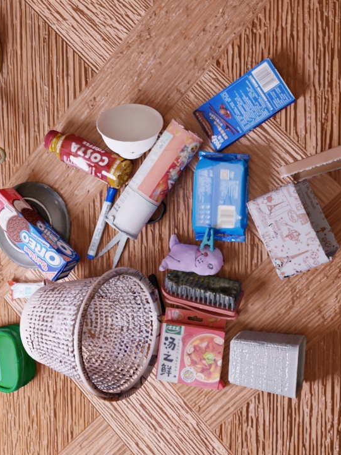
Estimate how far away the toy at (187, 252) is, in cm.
103.3
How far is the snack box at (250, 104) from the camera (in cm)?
99.5
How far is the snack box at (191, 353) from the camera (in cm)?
103.1
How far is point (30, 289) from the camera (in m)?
1.163
